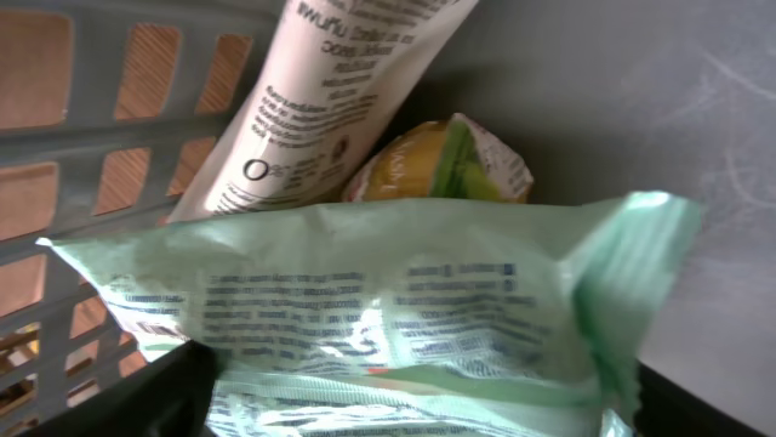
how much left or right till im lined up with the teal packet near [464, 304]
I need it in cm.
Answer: 1.3 centimeters right, roughly.
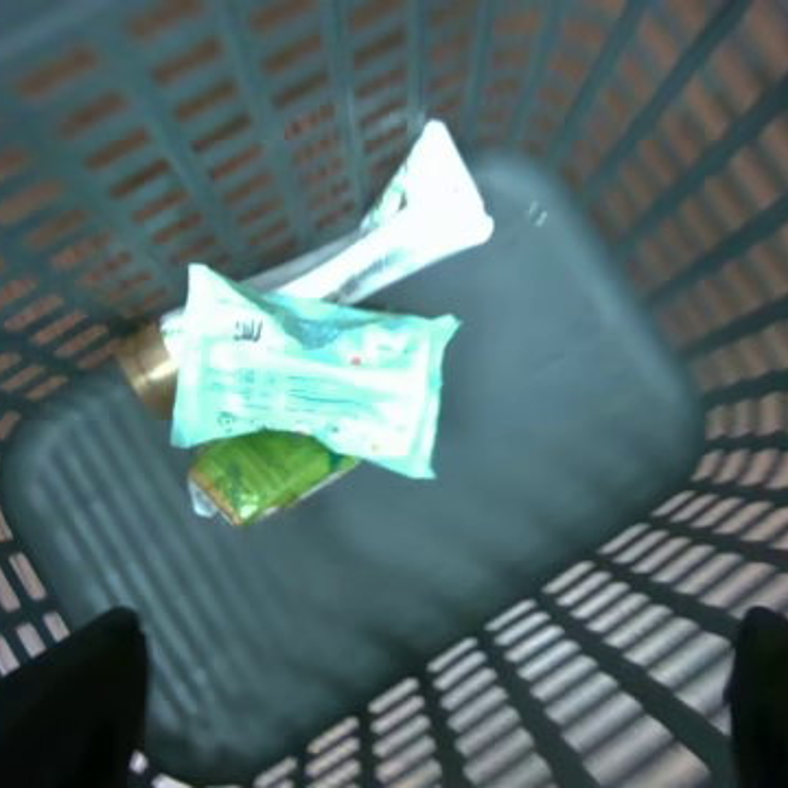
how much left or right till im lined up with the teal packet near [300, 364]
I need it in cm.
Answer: 6.0 centimeters left, roughly.
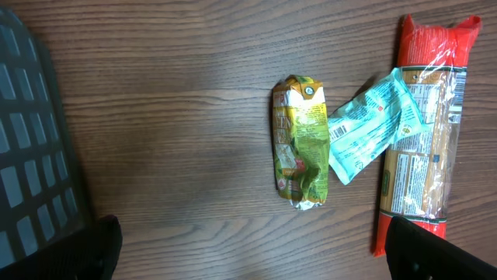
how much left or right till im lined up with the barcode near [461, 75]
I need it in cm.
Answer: 24.3 centimeters right, roughly.
